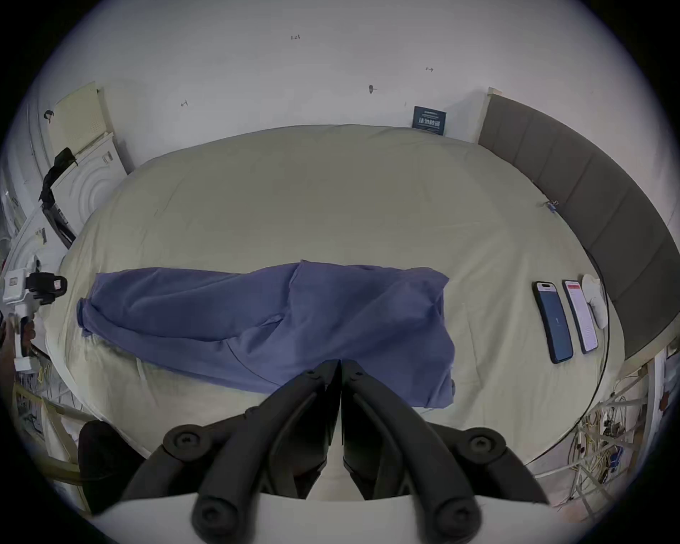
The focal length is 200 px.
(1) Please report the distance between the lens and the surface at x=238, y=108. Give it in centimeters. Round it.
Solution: Looks like 71 cm.
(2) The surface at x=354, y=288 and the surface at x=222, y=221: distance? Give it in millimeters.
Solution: Looks like 289 mm.
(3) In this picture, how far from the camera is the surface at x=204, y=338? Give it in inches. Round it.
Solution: Depth: 7 in.
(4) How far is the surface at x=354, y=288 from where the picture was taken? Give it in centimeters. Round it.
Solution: It's roughly 20 cm from the lens.
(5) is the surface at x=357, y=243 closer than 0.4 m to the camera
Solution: Yes
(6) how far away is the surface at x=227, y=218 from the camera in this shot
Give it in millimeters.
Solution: Close to 339 mm.
